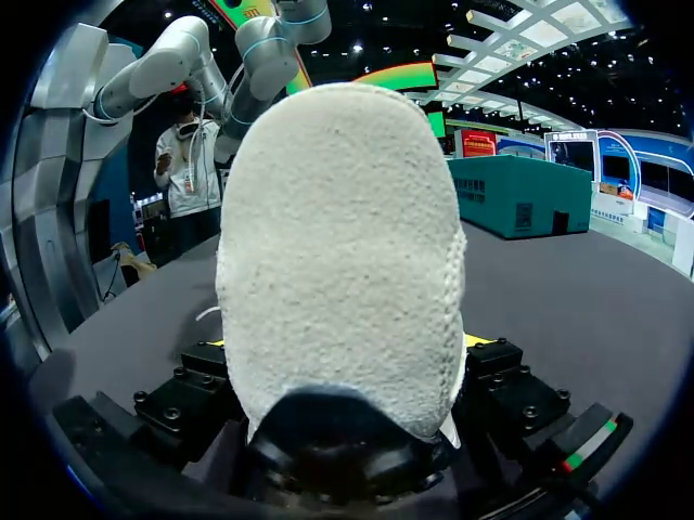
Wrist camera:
For the point at (480, 174) and the point at (261, 259), whose distance to the camera is larger? Answer in a sentence.
Answer: The point at (480, 174) is farther.
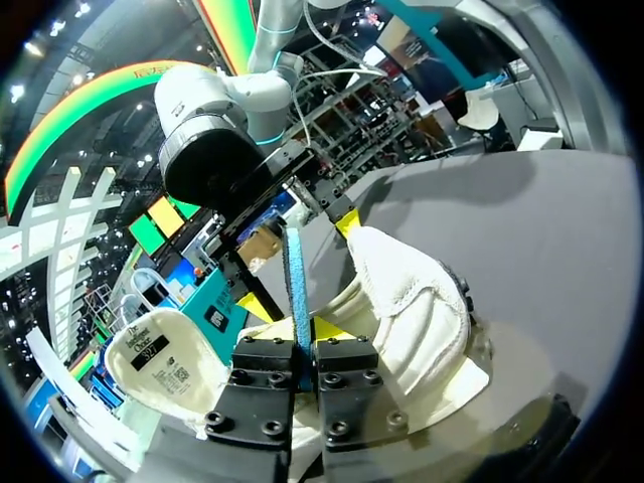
For the point at (227, 293) and the point at (418, 215), whose distance to the camera is larger? Answer in a sentence.
Answer: The point at (227, 293) is farther.
